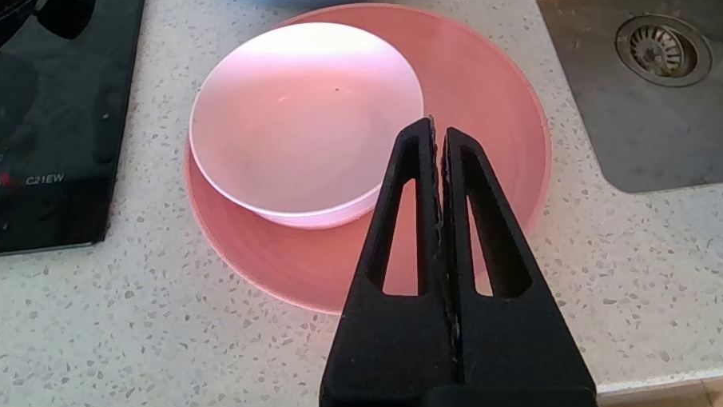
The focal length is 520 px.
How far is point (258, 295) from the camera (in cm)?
27.4
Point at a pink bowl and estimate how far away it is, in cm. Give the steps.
Pixel: (311, 95)
Edges: (253, 211), (351, 27)
Size in the image = √((351 - 253)² + (211 - 27)²) = 208 px
Real size ≈ 11.8 cm
Depth = focal length · real size / size in the image = 520 · 11.8 / 208 = 29.5 cm
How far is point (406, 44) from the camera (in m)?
0.346
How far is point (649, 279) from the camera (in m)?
0.276
